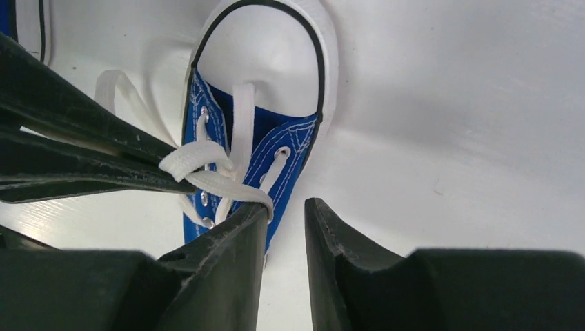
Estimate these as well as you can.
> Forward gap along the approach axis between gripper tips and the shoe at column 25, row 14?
Around 133 mm
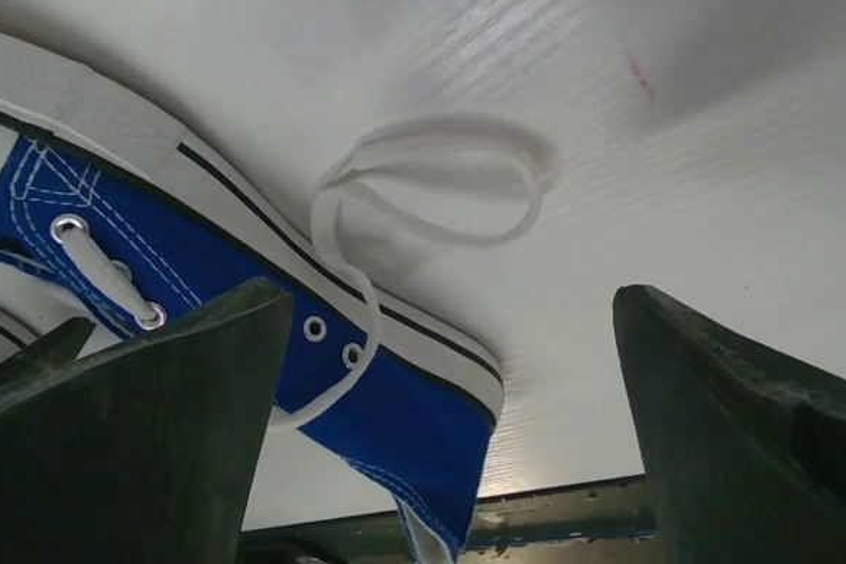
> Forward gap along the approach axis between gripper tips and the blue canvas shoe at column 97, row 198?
Around 33 mm
